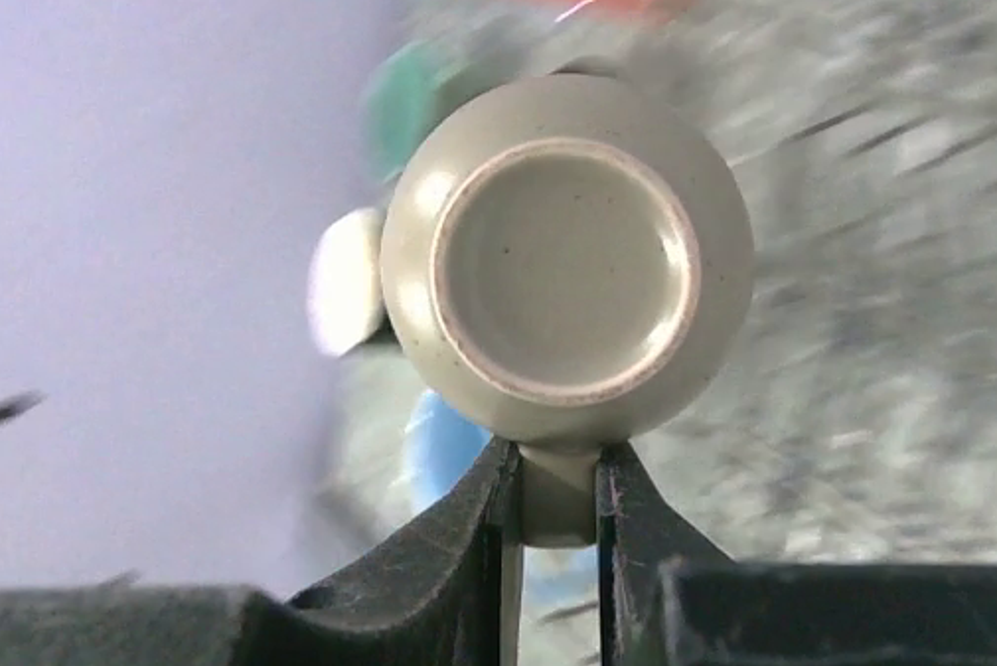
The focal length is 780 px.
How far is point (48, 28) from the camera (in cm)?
55.8
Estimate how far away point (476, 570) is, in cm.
8.1
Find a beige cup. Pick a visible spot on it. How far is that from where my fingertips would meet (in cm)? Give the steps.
Where the fingertips would meet: pixel (583, 444), depth ~ 14.9 cm
Beige cup: pixel (571, 273), depth ~ 11.6 cm
Forward = object depth - fingertip depth = 11.6 - 14.9 = -3.3 cm
Right of the fingertips ~ -0.1 cm
Down from the fingertips ~ -2.9 cm
Distance = sqrt(forward**2 + right**2 + down**2) = sqrt((-3.3)**2 + (-0.1)**2 + (-2.9)**2) = 4.4 cm
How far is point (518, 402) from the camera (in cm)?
11.9
